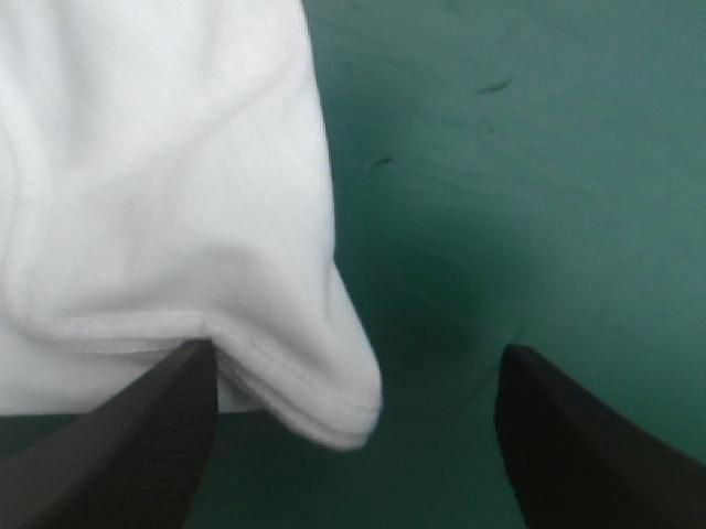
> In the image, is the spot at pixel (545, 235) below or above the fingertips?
above
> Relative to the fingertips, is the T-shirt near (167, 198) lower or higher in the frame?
higher
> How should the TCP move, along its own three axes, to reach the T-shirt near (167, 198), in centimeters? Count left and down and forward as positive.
[4.2, -3.9, 1.1]
